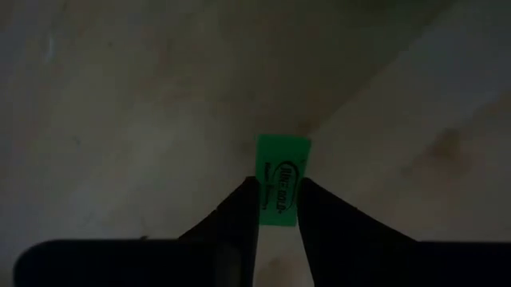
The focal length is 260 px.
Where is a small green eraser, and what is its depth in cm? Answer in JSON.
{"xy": [281, 181], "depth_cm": 10.2}
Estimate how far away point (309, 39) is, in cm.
10.5
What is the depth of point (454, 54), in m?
0.108
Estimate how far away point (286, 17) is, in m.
0.101
